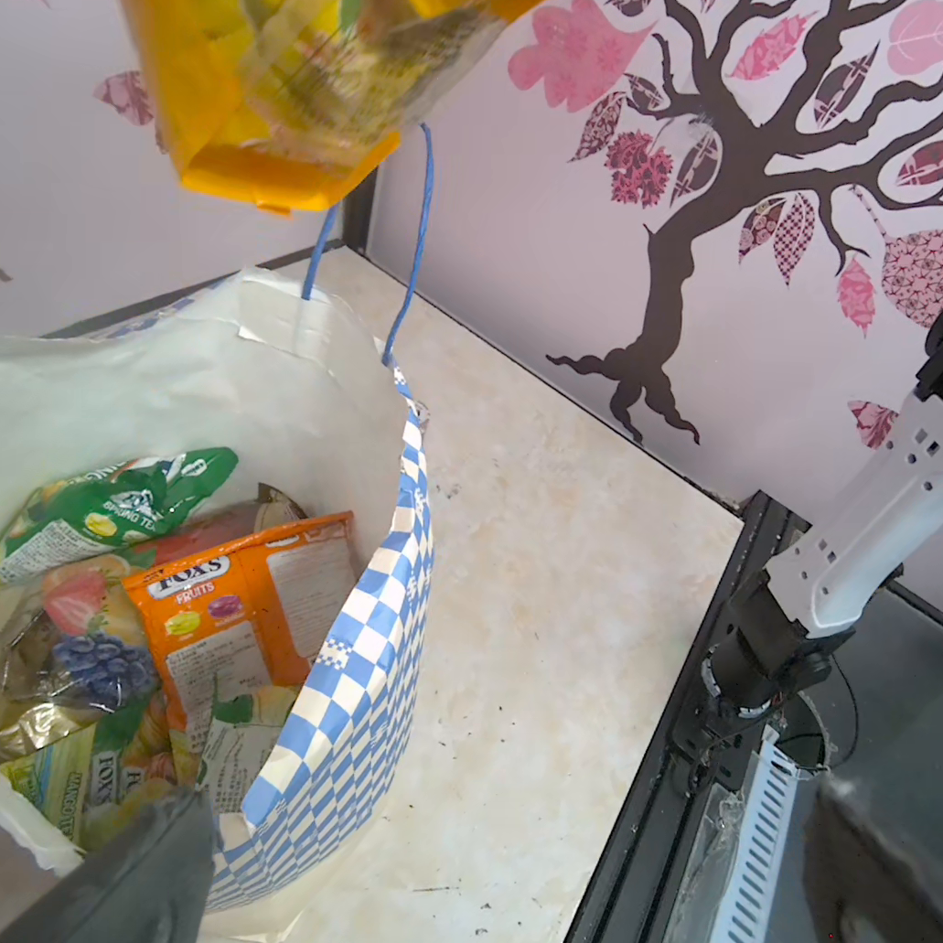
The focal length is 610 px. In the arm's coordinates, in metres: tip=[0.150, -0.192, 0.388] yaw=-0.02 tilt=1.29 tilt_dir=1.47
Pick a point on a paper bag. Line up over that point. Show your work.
Paper bag: pixel (362, 711)
Spot straight below the gripper: below the picture
Error right in the picture ~ -0.018 m
Error up in the picture ~ 0.084 m
Picture right, in the arm's axes = (cos(yaw), sin(yaw)) = (cos(-0.02), sin(-0.02)) = (1.000, -0.020)
Picture up, in the arm's axes = (-sin(yaw), cos(yaw)) = (0.020, 1.000)
Move = error right * picture right + error up * picture up = -0.018 * (1.000, -0.020) + 0.084 * (0.020, 1.000) = (-0.016, 0.084) m
Goal = tip + move = (0.150, -0.192) + (-0.016, 0.084) = (0.134, -0.108) m
Distance to move = sqrt((-0.016)**2 + 0.084**2) = 0.086 m
Already lined up (within 0.02 m)? 0.086 >= 0.02, so no
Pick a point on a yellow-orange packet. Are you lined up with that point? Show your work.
Yellow-orange packet: pixel (278, 64)
Spot straight below the gripper: below the picture
Error right in the picture ~ -0.073 m
Error up in the picture ~ 0.147 m
Picture right, in the arm's axes = (cos(yaw), sin(yaw)) = (cos(-0.02), sin(-0.02)) = (1.000, -0.020)
Picture up, in the arm's axes = (-sin(yaw), cos(yaw)) = (0.020, 1.000)
Move = error right * picture right + error up * picture up = -0.073 * (1.000, -0.020) + 0.147 * (0.020, 1.000) = (-0.070, 0.148) m
Goal = tip + move = (0.150, -0.192) + (-0.070, 0.148) = (0.080, -0.044) m
Distance to move = sqrt((-0.070)**2 + 0.148**2) = 0.164 m
Lined up (within 0.02 m)? 0.164 >= 0.02, so no
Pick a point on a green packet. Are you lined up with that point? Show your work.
Green packet: pixel (126, 501)
Spot straight below the gripper: below the picture
Error right in the picture ~ -0.178 m
Error up in the picture ~ 0.231 m
Picture right, in the arm's axes = (cos(yaw), sin(yaw)) = (cos(-0.02), sin(-0.02)) = (1.000, -0.020)
Picture up, in the arm's axes = (-sin(yaw), cos(yaw)) = (0.020, 1.000)
Move = error right * picture right + error up * picture up = -0.178 * (1.000, -0.020) + 0.231 * (0.020, 1.000) = (-0.173, 0.235) m
Goal = tip + move = (0.150, -0.192) + (-0.173, 0.235) = (-0.023, 0.043) m
Distance to move = sqrt((-0.173)**2 + 0.235**2) = 0.292 m
Lined up (within 0.02 m)? 0.292 >= 0.02, so no
